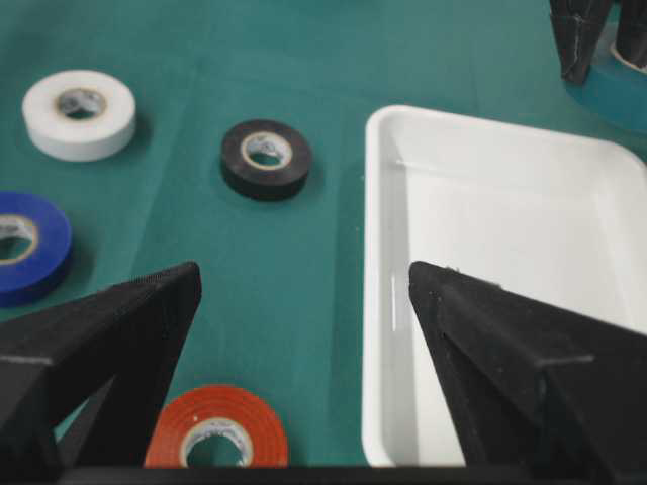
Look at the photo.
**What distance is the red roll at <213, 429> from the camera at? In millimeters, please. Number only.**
344

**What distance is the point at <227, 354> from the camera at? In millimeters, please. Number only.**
385

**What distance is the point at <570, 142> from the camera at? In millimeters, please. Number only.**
505

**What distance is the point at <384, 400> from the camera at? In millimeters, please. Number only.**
348

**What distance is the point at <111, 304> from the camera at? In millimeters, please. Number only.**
113

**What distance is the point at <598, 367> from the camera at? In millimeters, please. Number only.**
85

